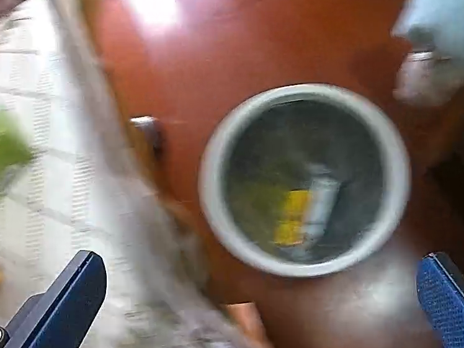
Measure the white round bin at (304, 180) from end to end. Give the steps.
Physical size ≈ 26.1 cm
Endpoints: (206, 217), (401, 143)
Apparent size = √((401 - 206)² + (217 - 143)²) = 209 px
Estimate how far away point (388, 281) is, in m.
0.644
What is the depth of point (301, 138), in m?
0.600
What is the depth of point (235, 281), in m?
0.691
